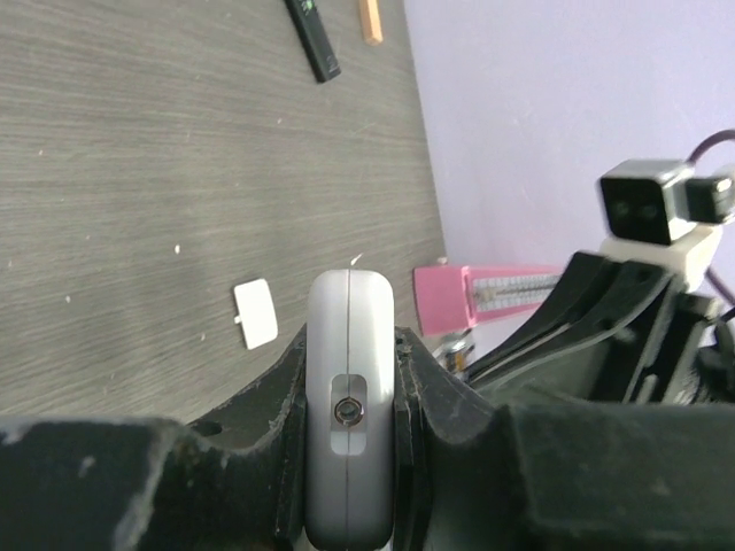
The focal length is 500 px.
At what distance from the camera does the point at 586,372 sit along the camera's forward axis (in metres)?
0.240

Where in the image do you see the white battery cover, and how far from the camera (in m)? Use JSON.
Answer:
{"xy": [255, 312], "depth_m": 0.387}

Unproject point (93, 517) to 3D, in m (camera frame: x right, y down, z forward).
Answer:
(-0.017, 0.015, 0.030)

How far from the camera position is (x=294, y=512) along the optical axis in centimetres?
8.4

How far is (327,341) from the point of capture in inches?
3.52

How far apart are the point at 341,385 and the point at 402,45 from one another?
2.402 feet

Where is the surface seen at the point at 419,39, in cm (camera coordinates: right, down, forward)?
(8.2, -37.1, 77.7)

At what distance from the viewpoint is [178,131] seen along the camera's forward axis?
0.343m

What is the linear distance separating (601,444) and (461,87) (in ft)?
2.624

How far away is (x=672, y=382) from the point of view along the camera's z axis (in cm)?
23.5

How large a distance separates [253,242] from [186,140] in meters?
0.091

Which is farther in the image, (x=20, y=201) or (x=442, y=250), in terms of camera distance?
(x=442, y=250)

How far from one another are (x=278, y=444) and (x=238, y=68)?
1.299 feet

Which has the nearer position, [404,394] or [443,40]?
[404,394]

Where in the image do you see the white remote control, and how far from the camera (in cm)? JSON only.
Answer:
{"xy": [349, 344], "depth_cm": 8.9}

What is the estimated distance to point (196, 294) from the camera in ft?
1.116

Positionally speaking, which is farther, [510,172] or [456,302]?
[510,172]

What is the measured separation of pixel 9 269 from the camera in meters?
0.241

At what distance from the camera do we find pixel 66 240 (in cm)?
26.6
